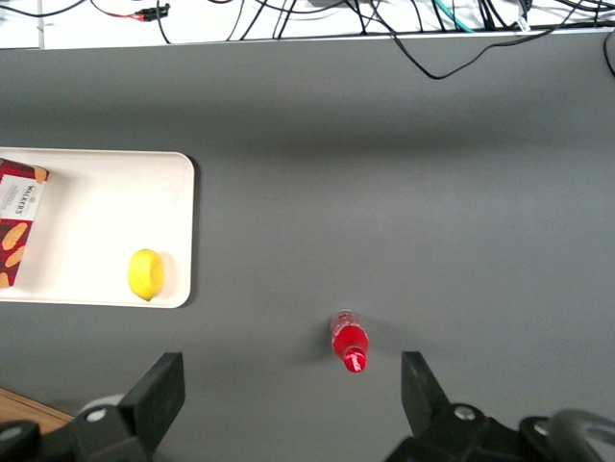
- Distance of the spot at pixel x=593, y=62 from camera < 61 in?
- Yes
- Distance of the spot at pixel x=199, y=102 from camera < 17 in?
- No
- Distance of the spot at pixel x=170, y=407 from camera < 13 in?
- Yes
